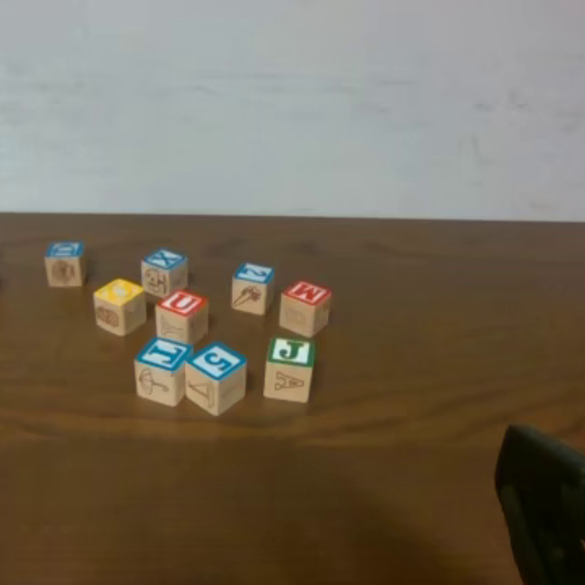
The block at (216,368) width? Answer in a sentence. The block at (216,368) is roughly 0.039 metres across.
Tell me the distance from the camera to the block at (216,368). Answer in a sentence. The camera is separated from the block at (216,368) by 0.337 metres.
